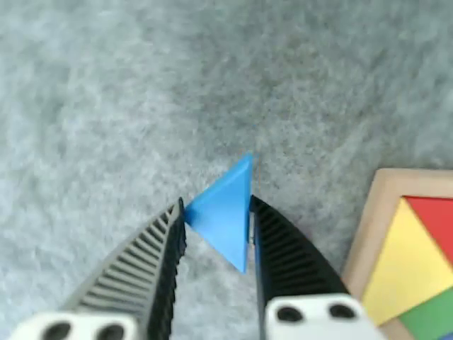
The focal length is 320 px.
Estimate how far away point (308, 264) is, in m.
0.091
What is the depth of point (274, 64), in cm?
12.5
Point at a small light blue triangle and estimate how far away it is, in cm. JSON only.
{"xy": [223, 216], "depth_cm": 11.7}
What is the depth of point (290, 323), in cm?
7.3
